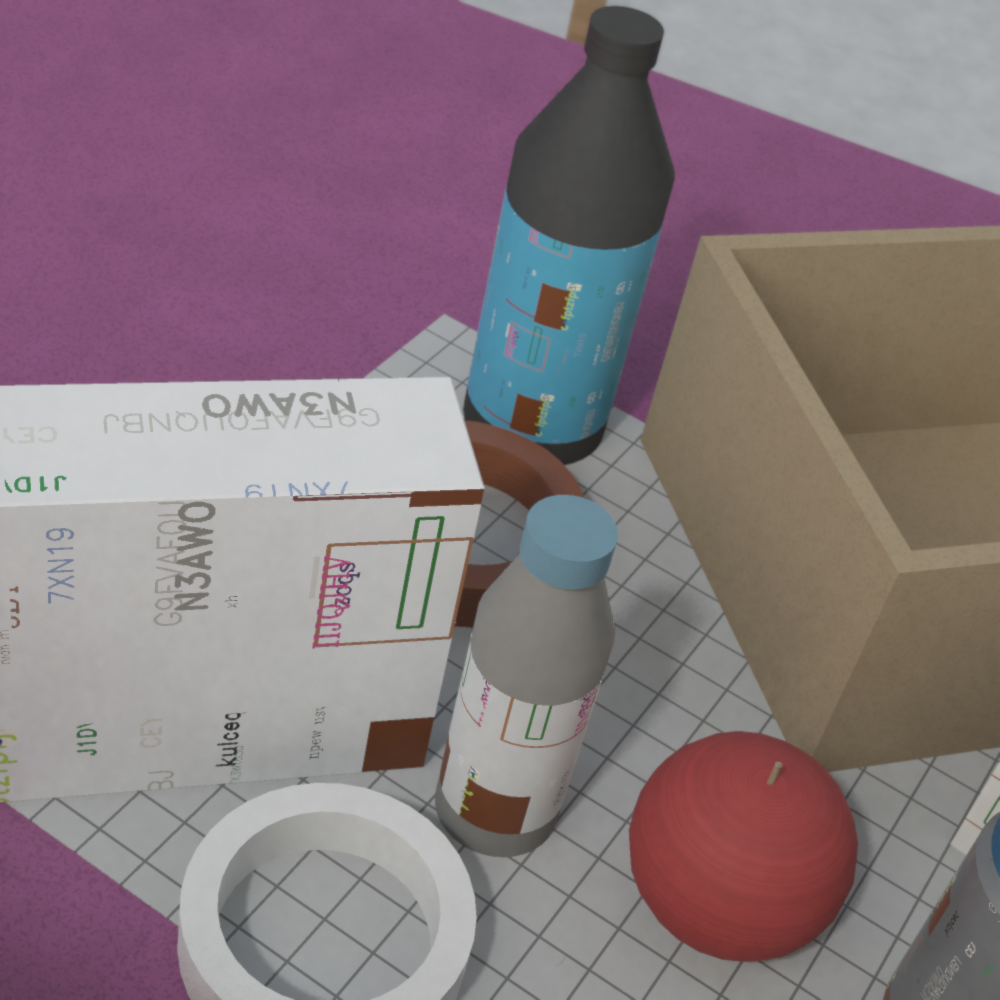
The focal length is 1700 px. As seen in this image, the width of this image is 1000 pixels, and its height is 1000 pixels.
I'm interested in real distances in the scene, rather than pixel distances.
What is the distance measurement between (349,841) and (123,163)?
1.467 feet

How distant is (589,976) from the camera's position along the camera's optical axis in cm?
60.5

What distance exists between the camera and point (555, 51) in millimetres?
1076

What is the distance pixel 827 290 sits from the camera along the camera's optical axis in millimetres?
767

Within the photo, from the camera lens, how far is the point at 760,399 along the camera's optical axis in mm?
695

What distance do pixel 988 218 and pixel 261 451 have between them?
61.5 centimetres

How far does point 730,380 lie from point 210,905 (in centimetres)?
30.7

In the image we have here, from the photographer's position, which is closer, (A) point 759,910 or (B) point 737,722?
(A) point 759,910

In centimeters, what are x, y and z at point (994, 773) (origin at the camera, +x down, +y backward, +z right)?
(10.3, -64.0, 18.6)

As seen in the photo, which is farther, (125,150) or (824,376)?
(125,150)

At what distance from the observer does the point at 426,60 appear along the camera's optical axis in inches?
41.01

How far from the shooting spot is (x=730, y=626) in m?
0.739

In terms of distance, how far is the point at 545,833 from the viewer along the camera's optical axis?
637mm

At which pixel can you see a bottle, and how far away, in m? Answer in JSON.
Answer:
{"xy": [530, 682], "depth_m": 0.565}

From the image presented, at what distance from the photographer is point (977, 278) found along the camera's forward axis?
0.789 metres

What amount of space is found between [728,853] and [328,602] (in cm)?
15.9

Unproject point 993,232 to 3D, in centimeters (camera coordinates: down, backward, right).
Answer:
(-12.2, -77.7, 22.5)

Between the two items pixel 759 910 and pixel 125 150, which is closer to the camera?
pixel 759 910
